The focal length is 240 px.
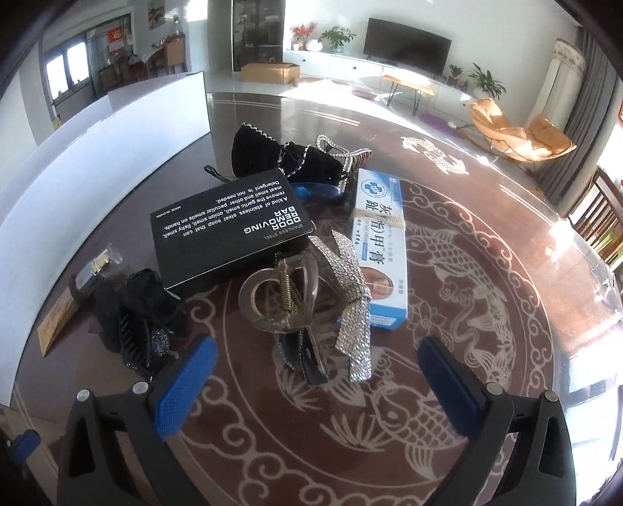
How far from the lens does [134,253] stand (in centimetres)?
16.6

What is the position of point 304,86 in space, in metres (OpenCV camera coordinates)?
(-0.116, -1.894, 1.980)

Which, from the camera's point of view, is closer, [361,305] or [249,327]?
[361,305]

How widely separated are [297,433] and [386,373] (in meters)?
0.065

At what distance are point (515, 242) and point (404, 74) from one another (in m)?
2.457

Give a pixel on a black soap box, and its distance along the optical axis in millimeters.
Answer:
(230, 230), 139 millimeters

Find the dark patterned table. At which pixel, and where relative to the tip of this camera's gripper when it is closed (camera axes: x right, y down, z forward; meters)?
(486,217), offset (0.206, -0.097, 0.104)

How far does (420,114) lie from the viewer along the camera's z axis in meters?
1.847

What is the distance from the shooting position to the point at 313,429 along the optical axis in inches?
4.45

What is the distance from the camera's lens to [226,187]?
149 mm

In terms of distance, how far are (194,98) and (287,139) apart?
144 mm

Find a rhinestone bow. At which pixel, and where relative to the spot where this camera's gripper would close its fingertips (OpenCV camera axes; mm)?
(350,307), offset (16, -17, -16)

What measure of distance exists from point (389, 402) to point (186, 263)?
14.7 centimetres

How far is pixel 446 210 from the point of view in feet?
0.747

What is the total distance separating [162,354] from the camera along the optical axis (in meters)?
0.114

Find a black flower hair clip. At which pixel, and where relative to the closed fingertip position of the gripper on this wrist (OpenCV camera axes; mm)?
[140, 323], offset (-106, -3, -17)

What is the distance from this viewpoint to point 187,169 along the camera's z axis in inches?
9.26

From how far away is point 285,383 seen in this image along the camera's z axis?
0.128 meters

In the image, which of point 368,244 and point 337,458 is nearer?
point 337,458

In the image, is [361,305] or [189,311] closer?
[361,305]

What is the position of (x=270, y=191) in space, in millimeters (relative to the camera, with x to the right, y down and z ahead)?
(-30, -51, 153)
